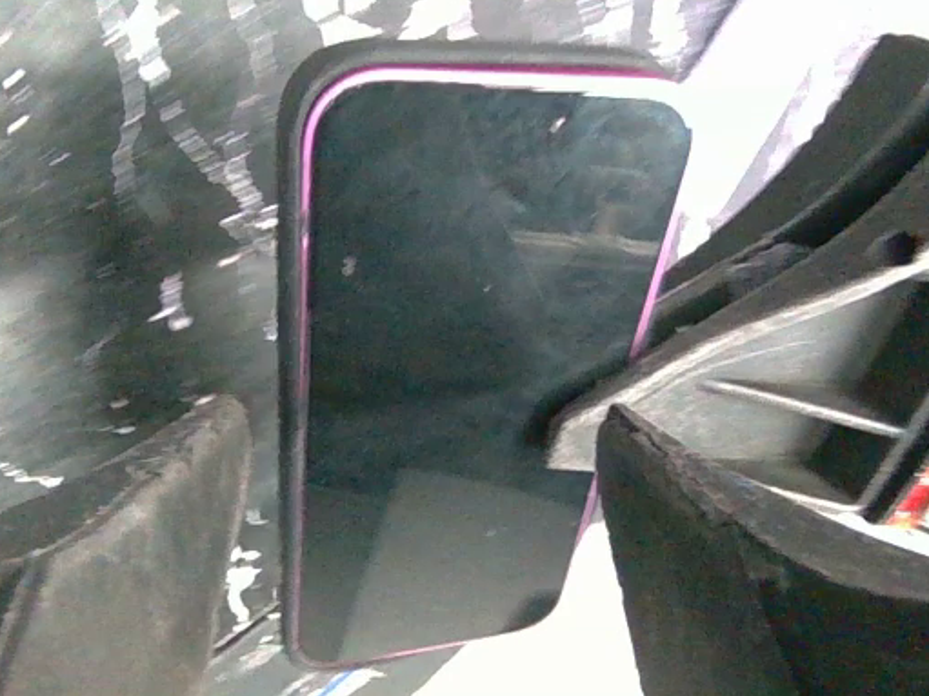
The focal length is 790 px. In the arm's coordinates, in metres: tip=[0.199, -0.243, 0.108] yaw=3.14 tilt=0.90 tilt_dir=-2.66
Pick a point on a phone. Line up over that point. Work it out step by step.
Phone: pixel (486, 160)
Spot straight below the gripper: (394, 399)
Offset right in the image ≈ 0.015 m
Offset up in the image ≈ 0.046 m
Image right, in the arm's axes = (cos(yaw), sin(yaw)) = (cos(3.14), sin(3.14)) = (-1.000, 0.002)
Image up, in the arm's axes = (-sin(yaw), cos(yaw)) = (-0.002, -1.000)
Move = offset right × image right + offset up × image up = 0.015 × (-1.000, 0.002) + 0.046 × (-0.002, -1.000) = (-0.015, -0.046) m
Target = tip + move = (0.199, -0.243) + (-0.015, -0.046) = (0.184, -0.289) m
Distance to move = √((-0.015)² + (-0.046)²) = 0.048 m
Lined up already (within 0.02 m)? 0.048 ≥ 0.02, so no
